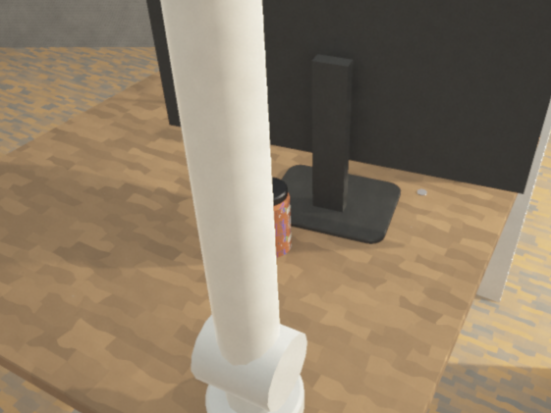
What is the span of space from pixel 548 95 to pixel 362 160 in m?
0.30

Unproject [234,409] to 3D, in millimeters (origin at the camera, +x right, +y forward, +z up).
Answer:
(-45, 645, -230)

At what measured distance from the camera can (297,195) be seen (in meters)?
0.99

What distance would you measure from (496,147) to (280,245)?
0.36 meters

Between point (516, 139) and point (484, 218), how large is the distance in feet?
0.66

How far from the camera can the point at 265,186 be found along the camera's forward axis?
46.0cm

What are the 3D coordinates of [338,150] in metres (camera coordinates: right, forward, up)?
(0.100, 0.876, 0.089)

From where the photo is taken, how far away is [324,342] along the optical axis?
75.3cm

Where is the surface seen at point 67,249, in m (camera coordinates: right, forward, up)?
(-0.327, 0.927, -0.068)

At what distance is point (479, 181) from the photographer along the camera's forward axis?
83.7cm

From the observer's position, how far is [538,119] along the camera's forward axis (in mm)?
740

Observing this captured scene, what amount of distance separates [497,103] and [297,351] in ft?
1.45

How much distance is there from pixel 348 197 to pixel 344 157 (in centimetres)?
12.1

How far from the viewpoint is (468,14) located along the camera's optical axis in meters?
0.69

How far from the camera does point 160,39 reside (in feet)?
3.00

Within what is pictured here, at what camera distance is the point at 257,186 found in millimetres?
450

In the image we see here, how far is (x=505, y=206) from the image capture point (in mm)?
956

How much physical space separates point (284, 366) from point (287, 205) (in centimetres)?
29.8
